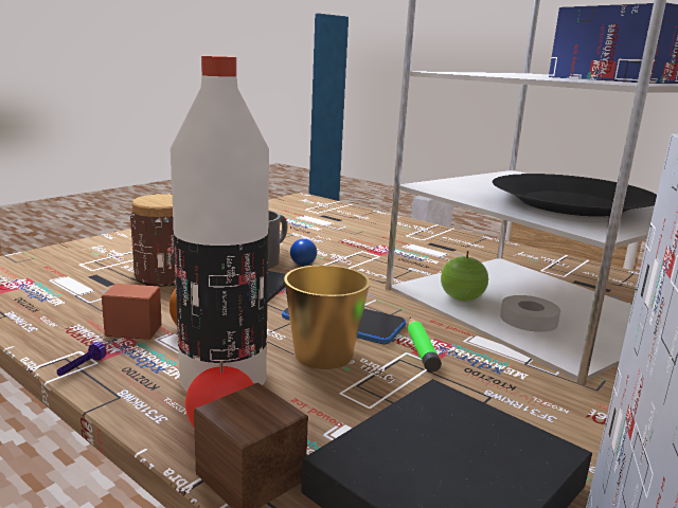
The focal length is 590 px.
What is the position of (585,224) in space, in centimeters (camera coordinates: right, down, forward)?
(26.4, -3.1, 65.1)

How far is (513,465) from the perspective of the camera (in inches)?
17.57

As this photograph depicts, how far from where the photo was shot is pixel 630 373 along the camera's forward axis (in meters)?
0.364

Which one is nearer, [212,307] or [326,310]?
[212,307]

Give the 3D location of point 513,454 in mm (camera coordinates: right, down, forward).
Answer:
(132, 153, 458)

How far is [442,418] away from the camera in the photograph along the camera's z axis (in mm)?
498

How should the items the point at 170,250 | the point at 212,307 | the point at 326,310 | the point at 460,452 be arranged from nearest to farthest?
the point at 460,452 < the point at 212,307 < the point at 326,310 < the point at 170,250

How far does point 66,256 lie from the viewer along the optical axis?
2.998ft

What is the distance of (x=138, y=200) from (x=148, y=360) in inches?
10.80

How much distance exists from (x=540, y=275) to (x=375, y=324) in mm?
339

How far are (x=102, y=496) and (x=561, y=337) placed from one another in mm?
1468

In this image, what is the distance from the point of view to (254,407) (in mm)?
446

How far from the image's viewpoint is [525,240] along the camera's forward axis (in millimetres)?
2022

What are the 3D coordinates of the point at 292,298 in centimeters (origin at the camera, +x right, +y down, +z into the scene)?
(-4.7, 4.6, 60.8)

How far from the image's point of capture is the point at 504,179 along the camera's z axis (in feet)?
2.579

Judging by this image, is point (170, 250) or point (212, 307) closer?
point (212, 307)

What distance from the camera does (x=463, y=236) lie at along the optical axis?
44.42 inches

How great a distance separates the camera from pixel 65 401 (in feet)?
1.797

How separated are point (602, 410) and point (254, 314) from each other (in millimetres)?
347

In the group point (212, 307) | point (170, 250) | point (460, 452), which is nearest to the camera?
point (460, 452)

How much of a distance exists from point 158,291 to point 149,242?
132 mm

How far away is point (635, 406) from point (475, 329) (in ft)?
1.289
